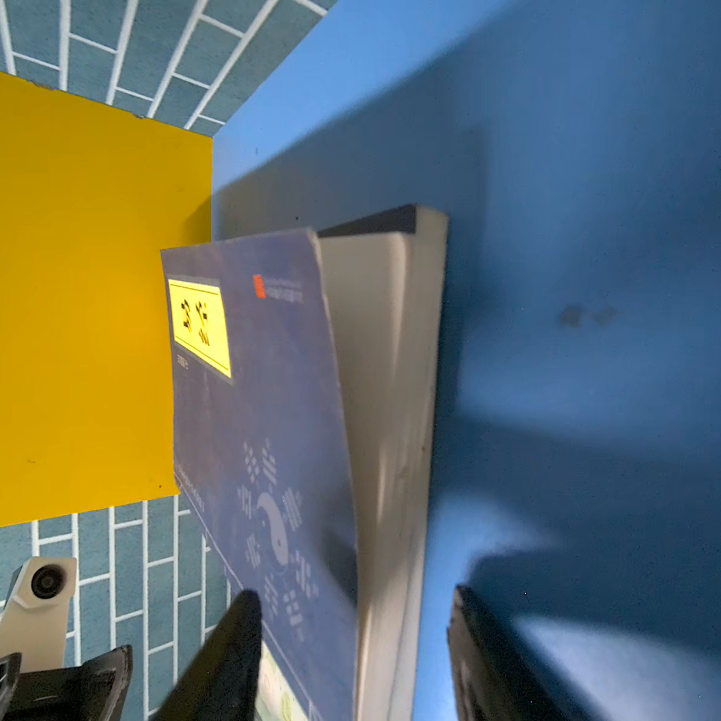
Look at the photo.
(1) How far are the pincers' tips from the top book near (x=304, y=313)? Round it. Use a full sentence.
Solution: Right now, the top book near (x=304, y=313) is 6cm from the gripper tips.
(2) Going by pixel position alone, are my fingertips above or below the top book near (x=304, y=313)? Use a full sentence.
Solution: In the picture, the fingertips are below the top book near (x=304, y=313).
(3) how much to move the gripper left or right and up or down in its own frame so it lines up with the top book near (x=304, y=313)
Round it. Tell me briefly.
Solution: Move the gripper 1cm left and 6cm up.
